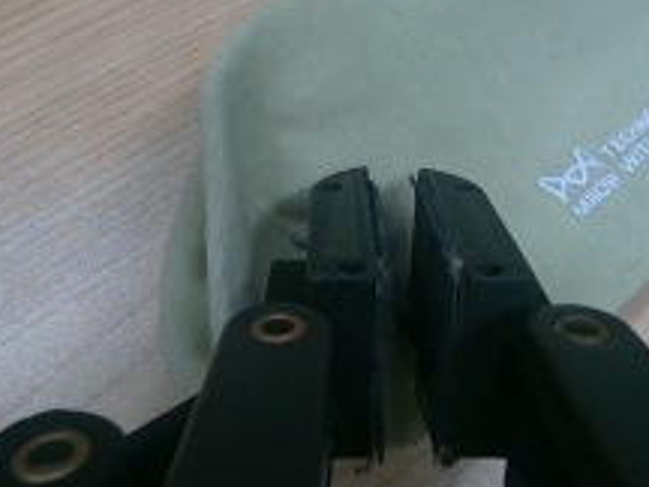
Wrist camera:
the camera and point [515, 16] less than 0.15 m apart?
yes
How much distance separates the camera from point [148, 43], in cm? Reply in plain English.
The range from the camera to point [148, 43] is 12.8 cm.
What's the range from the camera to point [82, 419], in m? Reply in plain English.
Along the camera's viewing axis, point [82, 419] is 0.064 m out.
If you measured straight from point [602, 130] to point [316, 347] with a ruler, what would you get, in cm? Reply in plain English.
Straight-line distance, point [602, 130] to point [316, 347]: 7.0 cm.
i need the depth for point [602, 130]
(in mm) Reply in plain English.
The distance between the lens and point [602, 130] is 109 mm.
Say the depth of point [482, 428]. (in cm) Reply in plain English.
From where the picture was taken, point [482, 428] is about 7.9 cm away.
